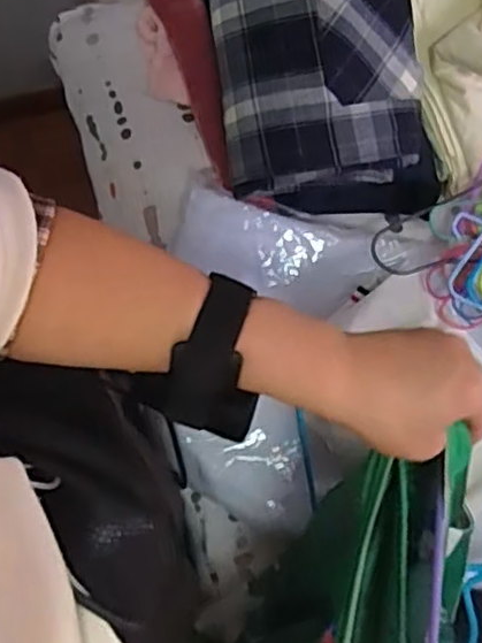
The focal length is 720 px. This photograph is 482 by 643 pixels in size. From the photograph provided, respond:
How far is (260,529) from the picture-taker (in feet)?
2.299

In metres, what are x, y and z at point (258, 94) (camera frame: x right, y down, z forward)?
(0.014, -0.188, 0.578)

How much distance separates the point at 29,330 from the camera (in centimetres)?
36.0

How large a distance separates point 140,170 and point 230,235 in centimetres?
15.5

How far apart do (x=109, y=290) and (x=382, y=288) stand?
14.26 inches

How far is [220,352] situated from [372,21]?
1.144 feet

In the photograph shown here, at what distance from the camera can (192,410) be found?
1.334 ft

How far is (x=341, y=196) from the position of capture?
2.167 ft

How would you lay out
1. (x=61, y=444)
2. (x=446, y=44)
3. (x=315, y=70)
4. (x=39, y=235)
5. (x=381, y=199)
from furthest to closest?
(x=381, y=199) → (x=446, y=44) → (x=315, y=70) → (x=61, y=444) → (x=39, y=235)

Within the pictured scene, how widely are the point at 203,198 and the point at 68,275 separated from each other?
34.1cm

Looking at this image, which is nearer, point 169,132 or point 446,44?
point 446,44

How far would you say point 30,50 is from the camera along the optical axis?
1.135 meters

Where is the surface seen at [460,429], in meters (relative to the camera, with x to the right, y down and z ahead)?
(0.123, 0.059, 0.411)

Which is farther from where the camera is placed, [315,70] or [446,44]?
[446,44]

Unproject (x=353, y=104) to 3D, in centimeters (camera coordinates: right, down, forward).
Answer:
(9.3, -18.0, 57.6)

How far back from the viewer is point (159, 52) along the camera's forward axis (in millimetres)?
719

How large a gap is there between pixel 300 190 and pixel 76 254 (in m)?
0.317

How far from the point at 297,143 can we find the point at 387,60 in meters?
0.113

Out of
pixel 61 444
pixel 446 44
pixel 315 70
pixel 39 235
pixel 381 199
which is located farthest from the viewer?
pixel 381 199

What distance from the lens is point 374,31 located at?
0.579 metres

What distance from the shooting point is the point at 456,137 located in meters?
0.669

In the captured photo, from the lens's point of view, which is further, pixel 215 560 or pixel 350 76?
pixel 215 560

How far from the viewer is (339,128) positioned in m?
0.573
